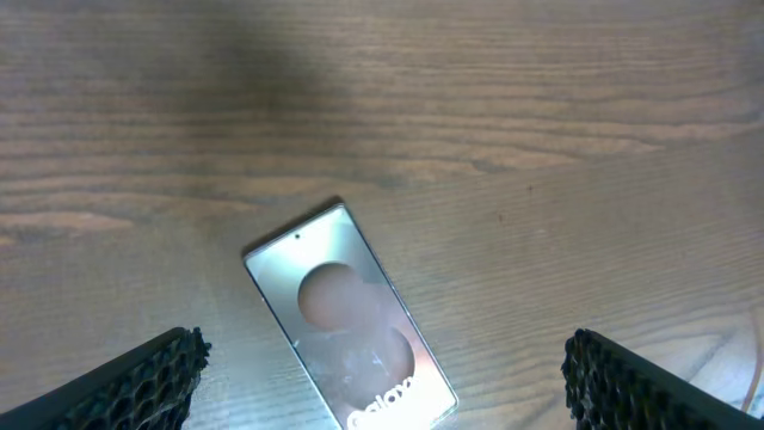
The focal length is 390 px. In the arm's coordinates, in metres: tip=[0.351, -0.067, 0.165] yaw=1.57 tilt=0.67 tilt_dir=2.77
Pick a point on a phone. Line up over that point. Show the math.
Phone: at (352, 315)
Spot straight below the gripper: (312, 306)
Offset right in the image ≈ 0.027 m
Offset up in the image ≈ -0.006 m
Image right, in the arm's axes = (cos(yaw), sin(yaw)) = (cos(1.57), sin(1.57)) = (0.001, 1.000)
Image up, in the arm's axes = (-sin(yaw), cos(yaw)) = (-1.000, 0.001)
Move = offset right × image right + offset up × image up = 0.027 × (0.001, 1.000) + (-0.006) × (-1.000, 0.001) = (0.006, 0.027) m
Goal = tip + move = (0.351, -0.067) + (0.006, 0.027) = (0.357, -0.040) m
Length of the move = √(0.006² + 0.027²) = 0.028 m
Lined up before the move (within 0.02 m)? 0.028 ≥ 0.02, so no
